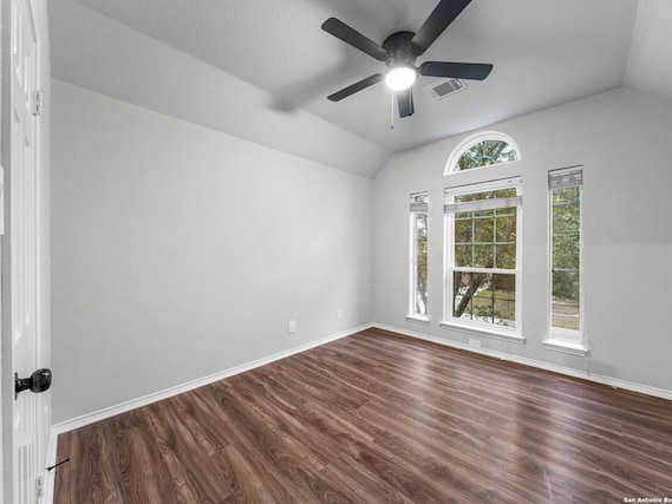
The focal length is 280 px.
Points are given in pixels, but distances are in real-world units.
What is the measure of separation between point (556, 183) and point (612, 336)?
1.55 meters

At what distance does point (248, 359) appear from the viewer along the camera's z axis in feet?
10.0

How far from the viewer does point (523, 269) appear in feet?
9.87

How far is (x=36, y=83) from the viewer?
4.39 ft

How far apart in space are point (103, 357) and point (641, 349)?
4456 mm

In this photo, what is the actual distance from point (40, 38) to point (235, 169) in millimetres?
1546

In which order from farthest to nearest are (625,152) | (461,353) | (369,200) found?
(369,200) → (461,353) → (625,152)

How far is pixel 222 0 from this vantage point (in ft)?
5.73

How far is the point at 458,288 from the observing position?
143 inches

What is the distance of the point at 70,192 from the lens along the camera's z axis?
210 cm

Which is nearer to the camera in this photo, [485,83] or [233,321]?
[485,83]

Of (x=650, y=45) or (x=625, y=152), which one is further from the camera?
(x=625, y=152)

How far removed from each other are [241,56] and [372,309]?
3653 millimetres

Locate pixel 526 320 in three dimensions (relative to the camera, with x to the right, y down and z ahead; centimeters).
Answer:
(210, 75, 299)

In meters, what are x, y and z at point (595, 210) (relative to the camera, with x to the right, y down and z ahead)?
(2.47, -0.39, 2.55)

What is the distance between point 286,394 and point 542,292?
279 centimetres

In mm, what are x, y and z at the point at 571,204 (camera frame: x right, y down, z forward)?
(2396, -479, 2745)

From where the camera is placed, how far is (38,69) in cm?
138

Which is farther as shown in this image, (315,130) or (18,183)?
(315,130)

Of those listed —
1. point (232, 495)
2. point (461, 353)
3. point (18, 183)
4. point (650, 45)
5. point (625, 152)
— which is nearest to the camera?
point (18, 183)

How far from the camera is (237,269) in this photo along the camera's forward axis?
298cm

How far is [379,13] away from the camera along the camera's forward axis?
5.90ft

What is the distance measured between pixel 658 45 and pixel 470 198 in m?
1.89
